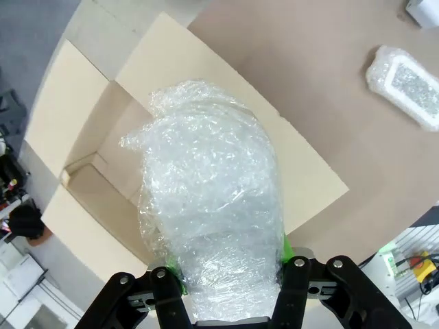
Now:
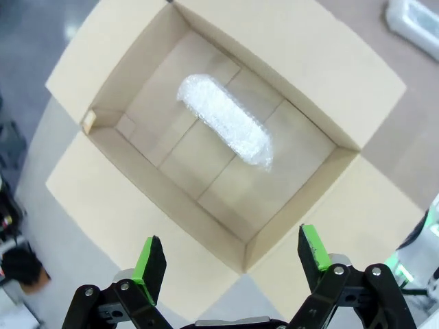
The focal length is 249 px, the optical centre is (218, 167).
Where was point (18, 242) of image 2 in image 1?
[23, 200]
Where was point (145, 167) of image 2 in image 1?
[117, 203]
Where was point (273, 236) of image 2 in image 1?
hidden
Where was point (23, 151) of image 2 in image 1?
[24, 118]
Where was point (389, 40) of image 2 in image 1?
[364, 101]
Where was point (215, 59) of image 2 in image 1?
hidden
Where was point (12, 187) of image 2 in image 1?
[16, 150]
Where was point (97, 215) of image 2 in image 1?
[83, 245]
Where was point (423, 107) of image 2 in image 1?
[385, 174]
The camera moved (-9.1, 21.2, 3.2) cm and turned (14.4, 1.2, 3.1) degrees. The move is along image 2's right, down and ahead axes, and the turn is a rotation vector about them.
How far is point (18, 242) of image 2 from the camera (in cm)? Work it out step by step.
Match in image 1: (23, 200)
Lens distortion: too large to triangulate
Depth ≈ 175.7 cm
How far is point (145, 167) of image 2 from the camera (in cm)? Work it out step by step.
Match in image 1: (117, 203)
Lens distortion: too large to triangulate
Depth ≈ 42.9 cm
